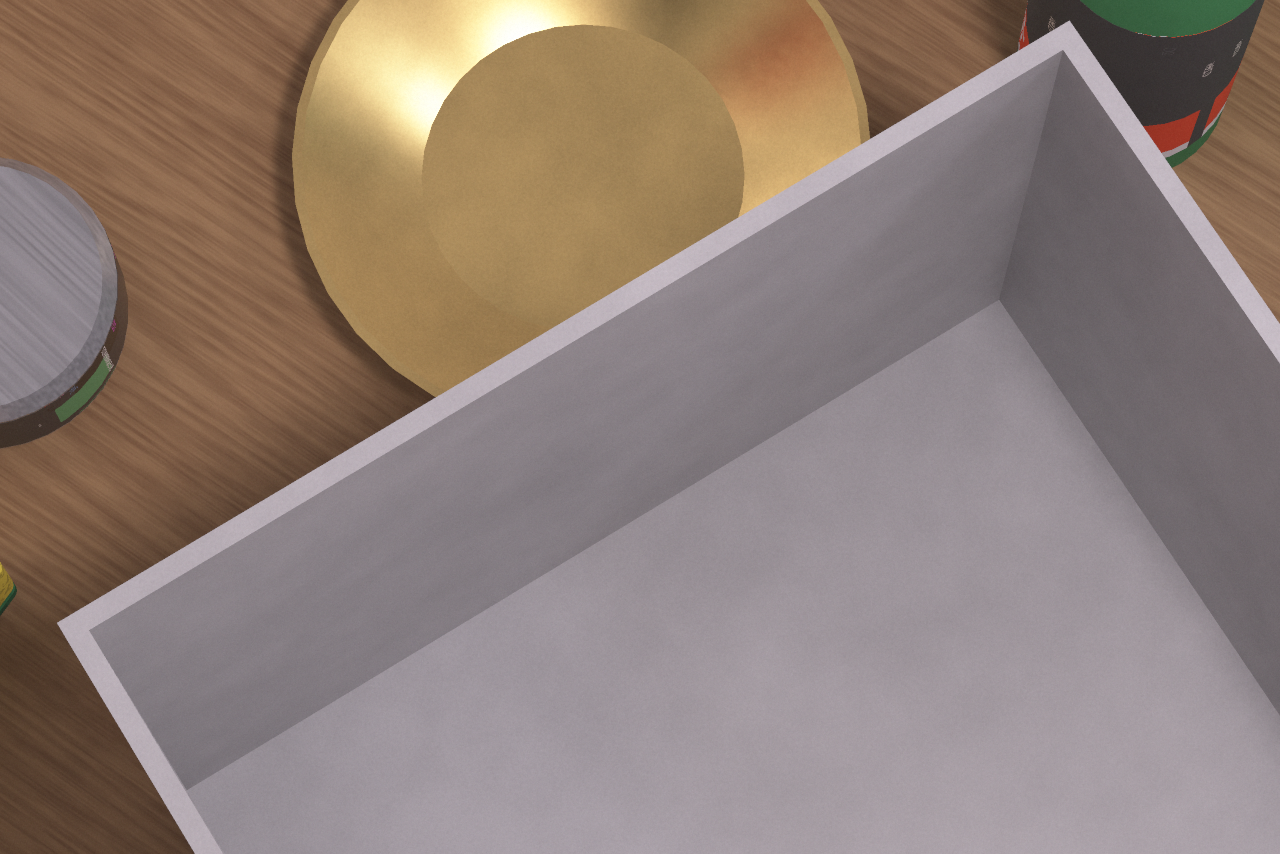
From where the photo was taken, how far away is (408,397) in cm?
127.9

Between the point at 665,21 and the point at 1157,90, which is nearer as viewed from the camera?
the point at 1157,90

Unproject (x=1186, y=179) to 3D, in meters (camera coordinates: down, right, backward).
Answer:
(-0.077, 0.169, -1.296)

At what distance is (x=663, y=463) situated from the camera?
1222 mm

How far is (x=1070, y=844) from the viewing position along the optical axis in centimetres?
123.8

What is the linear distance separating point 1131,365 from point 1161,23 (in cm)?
9.7

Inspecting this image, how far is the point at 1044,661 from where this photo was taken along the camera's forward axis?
125.2 cm

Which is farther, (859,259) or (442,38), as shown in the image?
(442,38)

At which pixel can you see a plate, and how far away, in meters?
[546,155], 1.295 meters

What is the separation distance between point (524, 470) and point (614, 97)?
7.84 inches

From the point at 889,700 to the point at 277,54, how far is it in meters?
0.280

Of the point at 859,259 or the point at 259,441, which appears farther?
the point at 259,441

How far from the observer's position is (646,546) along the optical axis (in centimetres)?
126.3

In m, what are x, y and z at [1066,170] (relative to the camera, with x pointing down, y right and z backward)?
(-0.069, 0.116, -1.133)

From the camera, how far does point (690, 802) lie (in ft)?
4.074

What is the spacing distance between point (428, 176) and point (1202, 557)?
0.266 meters

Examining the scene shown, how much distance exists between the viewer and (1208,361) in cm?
110.9

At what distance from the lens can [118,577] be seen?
1.264 meters
